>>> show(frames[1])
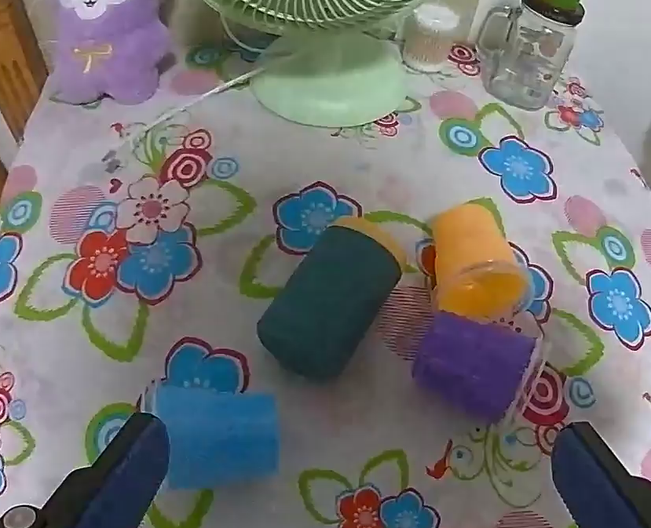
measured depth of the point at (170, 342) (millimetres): 352
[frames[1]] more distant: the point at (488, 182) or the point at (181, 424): point at (488, 182)
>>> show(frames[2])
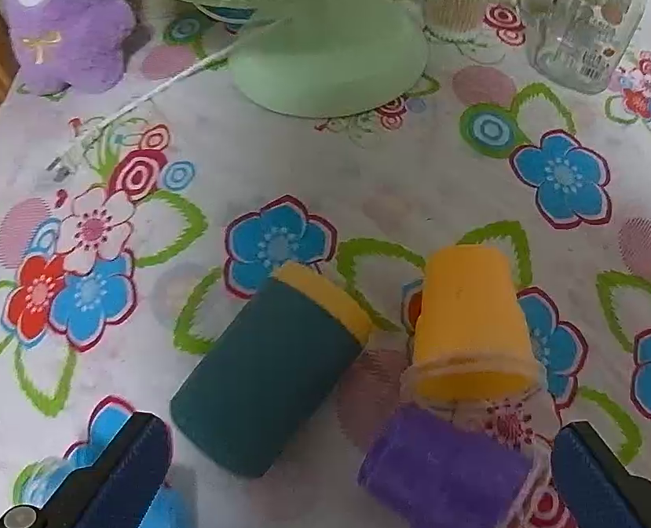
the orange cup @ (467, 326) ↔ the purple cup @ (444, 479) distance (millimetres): 75
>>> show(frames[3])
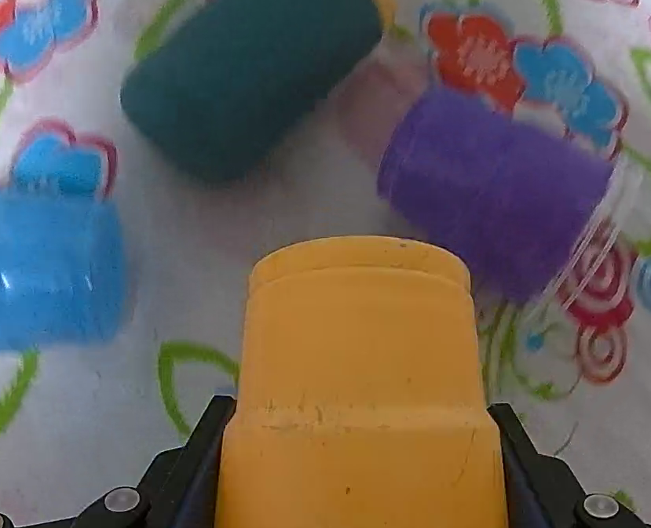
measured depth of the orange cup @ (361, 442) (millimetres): 77
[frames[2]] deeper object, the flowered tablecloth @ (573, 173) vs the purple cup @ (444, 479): flowered tablecloth
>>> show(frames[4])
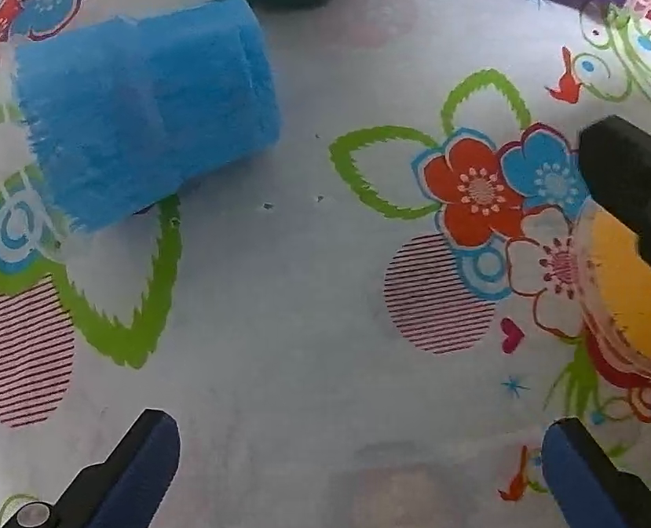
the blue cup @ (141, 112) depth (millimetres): 118
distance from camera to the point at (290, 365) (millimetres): 146
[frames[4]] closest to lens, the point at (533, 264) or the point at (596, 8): point at (533, 264)
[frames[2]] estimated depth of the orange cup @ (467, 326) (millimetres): 227
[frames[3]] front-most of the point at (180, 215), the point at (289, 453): point at (289, 453)
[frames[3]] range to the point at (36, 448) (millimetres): 173
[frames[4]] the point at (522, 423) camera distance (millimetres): 133
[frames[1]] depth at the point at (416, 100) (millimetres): 514
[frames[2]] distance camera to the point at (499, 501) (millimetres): 184
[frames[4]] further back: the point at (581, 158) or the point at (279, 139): point at (279, 139)
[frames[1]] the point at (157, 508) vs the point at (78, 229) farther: point at (78, 229)
